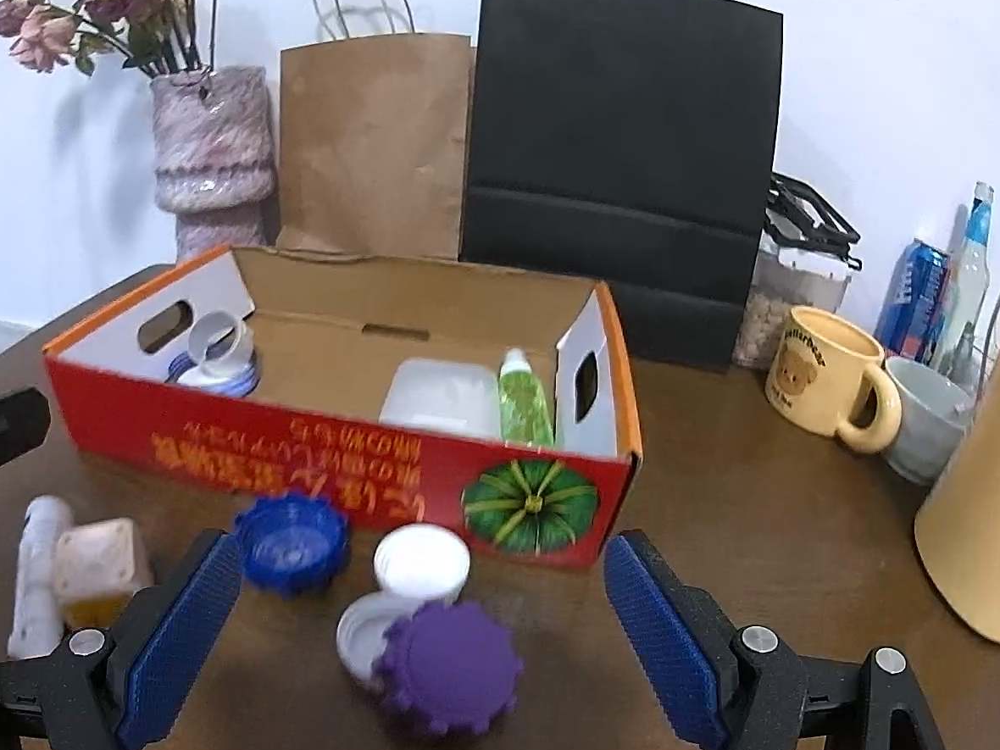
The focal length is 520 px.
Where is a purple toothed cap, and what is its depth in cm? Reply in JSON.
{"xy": [449, 670], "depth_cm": 15.7}
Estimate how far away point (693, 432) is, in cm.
32.8
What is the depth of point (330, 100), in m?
0.441
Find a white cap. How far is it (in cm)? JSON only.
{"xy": [420, 563], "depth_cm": 21.2}
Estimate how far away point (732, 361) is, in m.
0.422
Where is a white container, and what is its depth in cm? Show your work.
Location: (444, 398)
Edge pixels: (388, 391), (498, 404)
Size in the image = √((498 − 388)² + (404 − 391)²) = 111 px
Real size ≈ 6.1 cm
Depth = focal length × real size ÷ size in the image = 520 × 6.1 ÷ 111 = 28.6 cm
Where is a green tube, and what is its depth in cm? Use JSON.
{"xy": [525, 398], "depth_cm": 30.3}
